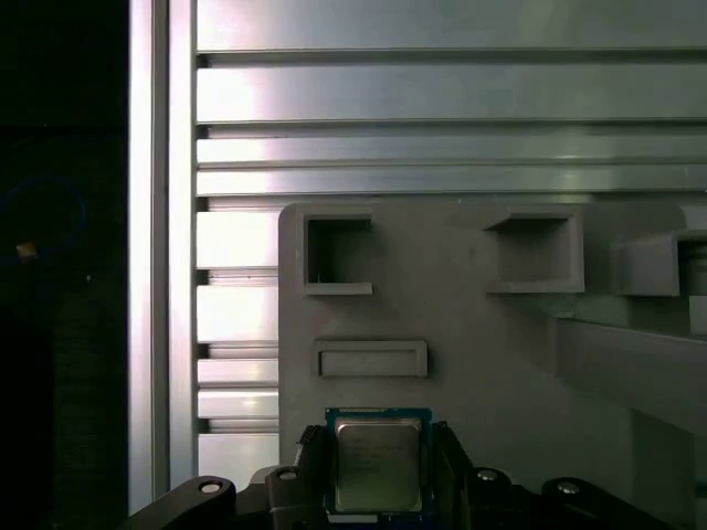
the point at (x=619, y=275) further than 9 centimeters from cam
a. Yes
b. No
a
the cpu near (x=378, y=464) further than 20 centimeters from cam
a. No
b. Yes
a
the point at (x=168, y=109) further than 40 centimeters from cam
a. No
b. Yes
a
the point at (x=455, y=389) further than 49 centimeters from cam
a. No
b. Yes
a
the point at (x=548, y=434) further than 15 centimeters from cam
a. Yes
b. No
a
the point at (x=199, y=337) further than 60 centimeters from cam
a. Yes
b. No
b
